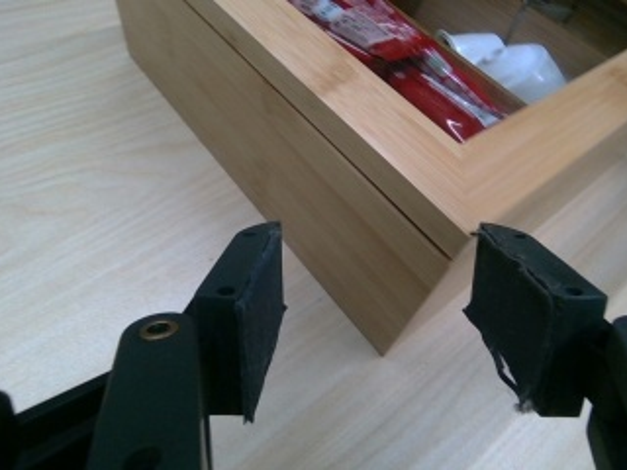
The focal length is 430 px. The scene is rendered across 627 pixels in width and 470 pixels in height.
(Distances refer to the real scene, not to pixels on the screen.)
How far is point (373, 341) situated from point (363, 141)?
8.7 cm

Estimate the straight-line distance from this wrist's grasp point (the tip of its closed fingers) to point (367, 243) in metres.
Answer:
0.029

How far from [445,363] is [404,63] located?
0.121 metres

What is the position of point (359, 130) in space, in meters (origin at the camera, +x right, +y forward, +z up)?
(0.013, 0.121, 0.030)

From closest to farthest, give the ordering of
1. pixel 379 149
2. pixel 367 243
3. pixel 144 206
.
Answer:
1. pixel 379 149
2. pixel 367 243
3. pixel 144 206

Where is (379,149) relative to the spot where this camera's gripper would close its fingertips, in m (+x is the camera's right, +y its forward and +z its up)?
(0.000, 0.005, 0.031)

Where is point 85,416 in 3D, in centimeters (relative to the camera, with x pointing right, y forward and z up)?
(-3.4, 6.6, -2.7)

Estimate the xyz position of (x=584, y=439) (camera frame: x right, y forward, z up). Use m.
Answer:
(0.108, 0.160, -0.081)

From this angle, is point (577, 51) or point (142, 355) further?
point (577, 51)

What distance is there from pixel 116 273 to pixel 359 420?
11.4cm

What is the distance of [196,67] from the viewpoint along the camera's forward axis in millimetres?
187

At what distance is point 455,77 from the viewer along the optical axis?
0.163 meters

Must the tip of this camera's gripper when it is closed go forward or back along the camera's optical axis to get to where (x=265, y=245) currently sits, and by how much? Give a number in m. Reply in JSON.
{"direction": "back", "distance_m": 0.020}

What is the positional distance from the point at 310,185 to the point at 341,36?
2.35 inches

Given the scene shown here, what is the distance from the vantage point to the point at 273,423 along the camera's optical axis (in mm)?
154

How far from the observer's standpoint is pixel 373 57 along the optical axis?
15.2cm

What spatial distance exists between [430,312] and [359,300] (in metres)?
0.028

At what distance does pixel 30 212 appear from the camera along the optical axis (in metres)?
0.193

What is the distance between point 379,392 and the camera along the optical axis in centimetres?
16.4

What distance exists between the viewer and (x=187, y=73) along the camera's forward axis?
20.0cm

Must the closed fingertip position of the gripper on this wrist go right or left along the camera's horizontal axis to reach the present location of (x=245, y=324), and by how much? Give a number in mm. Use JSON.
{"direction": "left", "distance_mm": 30}

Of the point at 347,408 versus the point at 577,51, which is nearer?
the point at 347,408

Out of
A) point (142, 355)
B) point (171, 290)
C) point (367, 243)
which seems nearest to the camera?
point (142, 355)

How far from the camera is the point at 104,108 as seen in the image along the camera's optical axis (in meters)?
0.234

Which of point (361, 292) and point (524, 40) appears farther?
point (524, 40)

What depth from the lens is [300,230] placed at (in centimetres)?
17.8

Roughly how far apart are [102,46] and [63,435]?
0.263 meters
